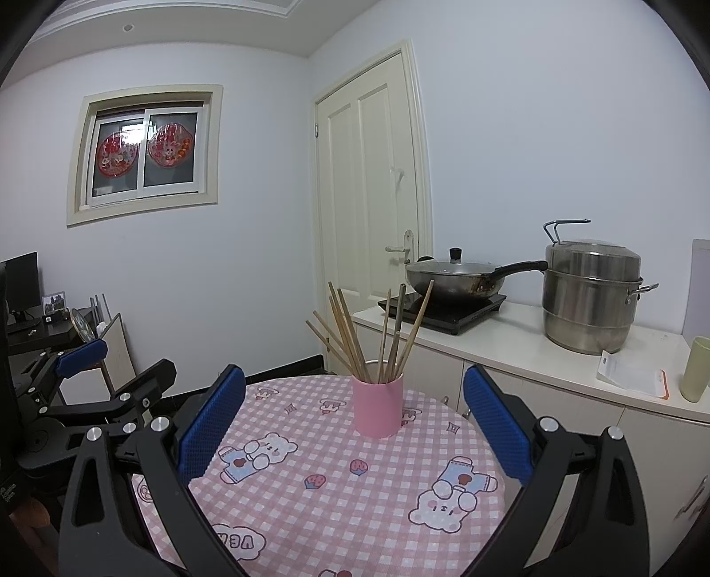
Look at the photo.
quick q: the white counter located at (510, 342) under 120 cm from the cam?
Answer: Yes.
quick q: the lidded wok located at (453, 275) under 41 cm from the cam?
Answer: No.
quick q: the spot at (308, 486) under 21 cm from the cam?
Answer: No.
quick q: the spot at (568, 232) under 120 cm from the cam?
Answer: Yes.
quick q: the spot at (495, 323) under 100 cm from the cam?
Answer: Yes.
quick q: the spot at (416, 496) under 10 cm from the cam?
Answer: No.
